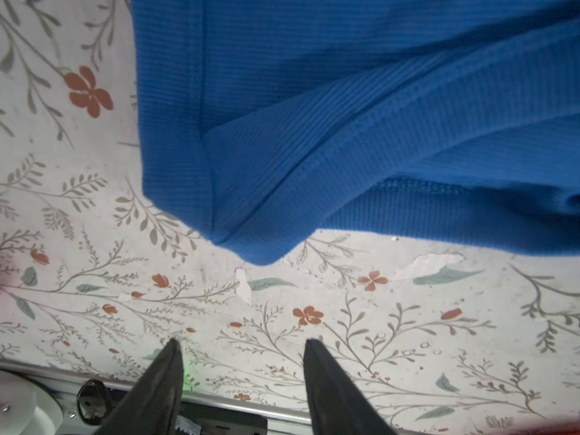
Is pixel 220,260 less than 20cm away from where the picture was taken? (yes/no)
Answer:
yes
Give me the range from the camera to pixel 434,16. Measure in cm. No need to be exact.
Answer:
That's 9cm.
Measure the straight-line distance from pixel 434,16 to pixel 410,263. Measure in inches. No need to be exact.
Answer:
Around 4in.
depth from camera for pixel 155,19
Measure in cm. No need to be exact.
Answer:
7cm or so.
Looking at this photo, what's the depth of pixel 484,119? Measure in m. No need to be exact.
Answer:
The camera is 0.09m from pixel 484,119.
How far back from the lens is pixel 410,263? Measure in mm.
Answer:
Somewhere near 142mm.
